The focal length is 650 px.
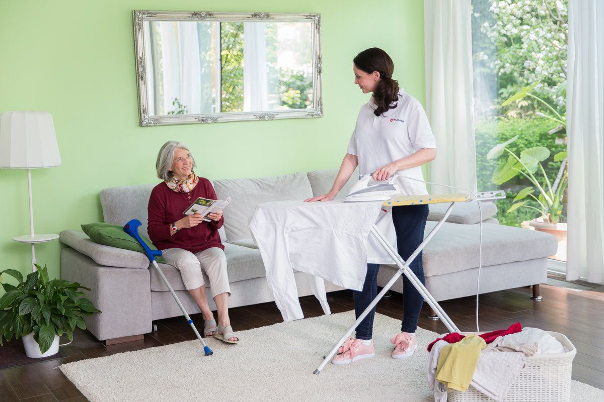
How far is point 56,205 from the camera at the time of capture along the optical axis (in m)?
3.96

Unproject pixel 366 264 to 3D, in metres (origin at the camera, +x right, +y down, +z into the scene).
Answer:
(0.25, 0.25, 2.56)

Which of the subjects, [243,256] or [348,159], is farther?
[243,256]

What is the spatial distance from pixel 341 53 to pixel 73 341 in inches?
111

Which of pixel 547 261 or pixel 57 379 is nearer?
pixel 57 379

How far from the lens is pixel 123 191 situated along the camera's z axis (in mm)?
3959

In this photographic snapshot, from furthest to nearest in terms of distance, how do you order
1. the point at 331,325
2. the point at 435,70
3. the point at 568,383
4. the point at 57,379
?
1. the point at 435,70
2. the point at 331,325
3. the point at 57,379
4. the point at 568,383

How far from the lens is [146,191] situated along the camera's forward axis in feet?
13.1

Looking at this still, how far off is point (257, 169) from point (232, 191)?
0.46m

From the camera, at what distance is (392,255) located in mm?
2717

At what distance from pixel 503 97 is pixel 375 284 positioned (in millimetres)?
2650

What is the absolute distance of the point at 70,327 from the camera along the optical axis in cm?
314

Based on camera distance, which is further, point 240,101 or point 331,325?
point 240,101

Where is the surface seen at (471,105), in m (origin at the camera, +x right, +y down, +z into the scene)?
(1.31, -0.74, 5.04)

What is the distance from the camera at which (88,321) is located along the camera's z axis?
11.2 ft

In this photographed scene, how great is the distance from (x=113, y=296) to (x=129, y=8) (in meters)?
1.89

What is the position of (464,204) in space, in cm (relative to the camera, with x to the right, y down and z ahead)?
(114, 2, 456)

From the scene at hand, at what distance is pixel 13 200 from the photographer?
384cm

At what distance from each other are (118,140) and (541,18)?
3082 millimetres

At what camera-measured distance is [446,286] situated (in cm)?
367

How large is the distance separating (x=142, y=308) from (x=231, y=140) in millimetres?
1555

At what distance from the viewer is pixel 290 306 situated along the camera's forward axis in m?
2.69

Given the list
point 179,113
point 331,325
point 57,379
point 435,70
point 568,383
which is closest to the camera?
point 568,383
